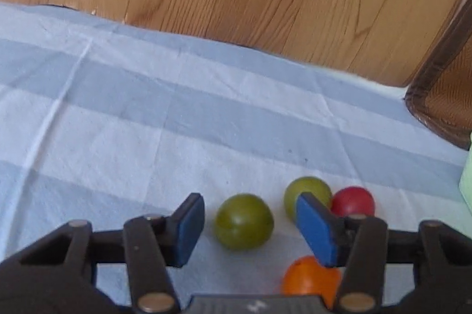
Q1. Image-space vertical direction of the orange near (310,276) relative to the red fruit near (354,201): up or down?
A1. Down

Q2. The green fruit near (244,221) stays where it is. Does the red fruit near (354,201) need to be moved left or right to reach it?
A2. Left

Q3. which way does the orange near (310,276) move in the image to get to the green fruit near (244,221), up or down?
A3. Up

